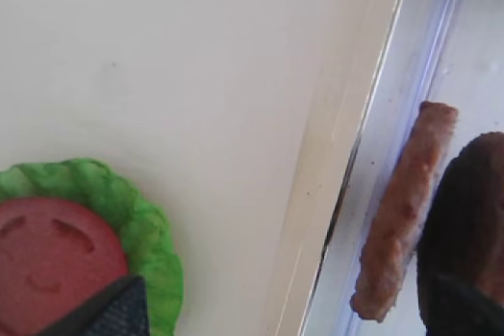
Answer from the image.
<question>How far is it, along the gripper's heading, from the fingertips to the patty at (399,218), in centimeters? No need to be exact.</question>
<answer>4</answer>
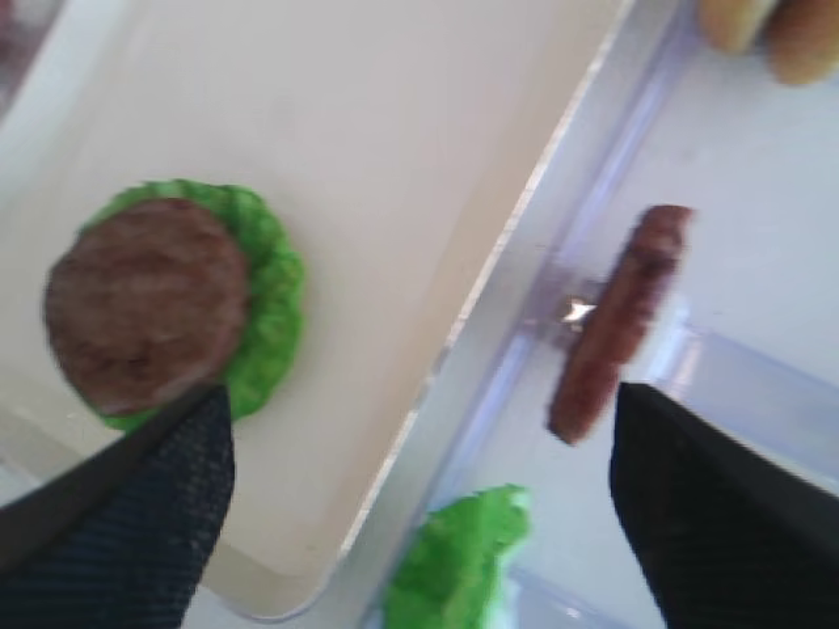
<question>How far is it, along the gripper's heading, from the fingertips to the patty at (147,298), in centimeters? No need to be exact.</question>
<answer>15</answer>
